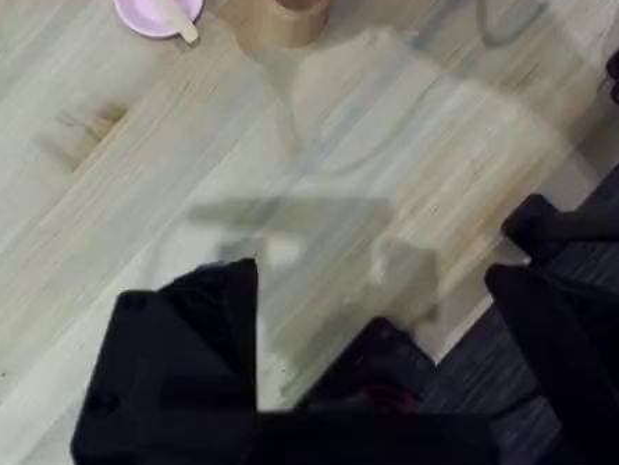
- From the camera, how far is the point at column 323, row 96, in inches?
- Around 18.1 inches.
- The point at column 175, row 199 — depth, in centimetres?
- Around 44.5 centimetres.
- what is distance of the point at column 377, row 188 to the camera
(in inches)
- Around 18.3 inches.
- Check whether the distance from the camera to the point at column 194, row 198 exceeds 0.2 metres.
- Yes.
